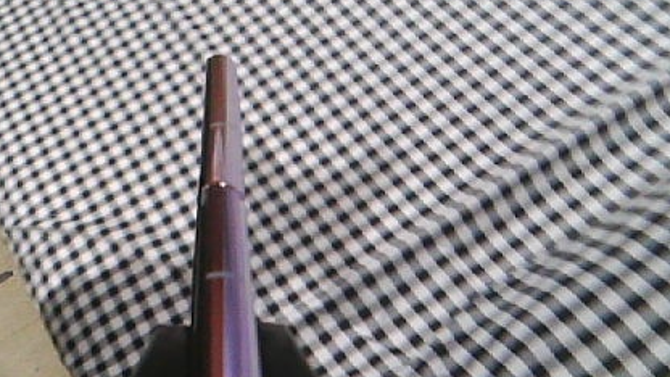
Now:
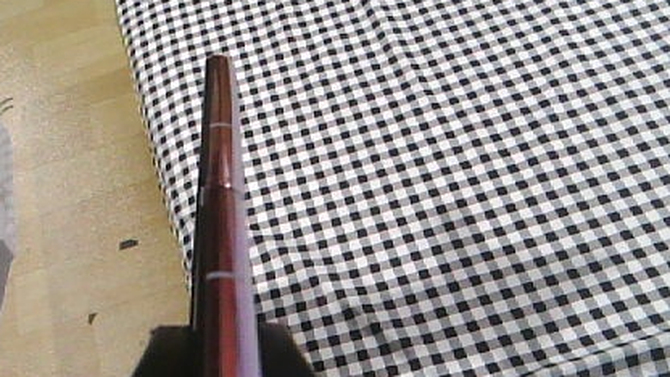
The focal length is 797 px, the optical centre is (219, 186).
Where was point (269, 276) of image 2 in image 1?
[96, 260]
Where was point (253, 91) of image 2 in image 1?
[52, 89]
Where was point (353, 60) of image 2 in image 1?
[139, 36]
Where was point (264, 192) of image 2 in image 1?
[78, 182]
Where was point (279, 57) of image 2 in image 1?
[70, 51]
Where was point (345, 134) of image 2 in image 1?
[144, 107]
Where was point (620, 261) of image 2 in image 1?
[405, 156]
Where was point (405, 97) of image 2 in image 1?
[192, 58]
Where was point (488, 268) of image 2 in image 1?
[294, 195]
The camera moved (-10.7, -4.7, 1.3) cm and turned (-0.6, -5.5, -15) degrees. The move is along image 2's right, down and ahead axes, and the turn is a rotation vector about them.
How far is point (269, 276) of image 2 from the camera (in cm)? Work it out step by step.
Match in image 1: (96, 260)
Lens distortion: small
Corrected for the turn = (96, 260) rotated by (0.6, 5.5, 15) degrees = (159, 227)
Shift in x = 159 - 269 = -110 px
Pixels from centre = 159 - 219 = -60 px
Depth = (focal length × move right - pixels from centre × move ahead) / shift = (797 × (-10.7) - (-60) × 1.3) / (-110) = (-8527.9 - (-78)) / (-110) = -8449.9 / (-110) = 76.8 cm
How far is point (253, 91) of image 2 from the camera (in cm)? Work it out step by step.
Match in image 1: (52, 89)
Lens distortion: small
Corrected for the turn = (52, 89) rotated by (0.6, 5.5, 15) degrees = (161, 52)
Shift in x = 161 - 253 = -92 px
Pixels from centre = 161 - 219 = -58 px
Depth = (focal length × move right - pixels from centre × move ahead) / shift = (797 × (-10.7) - (-58) × 1.3) / (-92) = (-8527.9 - (-75.4)) / (-92) = -8452.5 / (-92) = 91.9 cm
